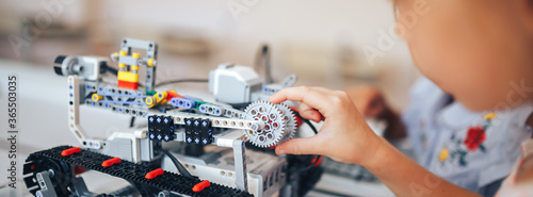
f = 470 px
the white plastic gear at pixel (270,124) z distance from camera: 16 inches
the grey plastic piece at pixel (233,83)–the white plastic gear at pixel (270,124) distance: 3 inches
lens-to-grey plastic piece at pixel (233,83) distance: 18 inches
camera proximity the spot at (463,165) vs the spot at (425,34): The spot at (425,34)
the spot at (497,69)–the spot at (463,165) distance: 9 inches
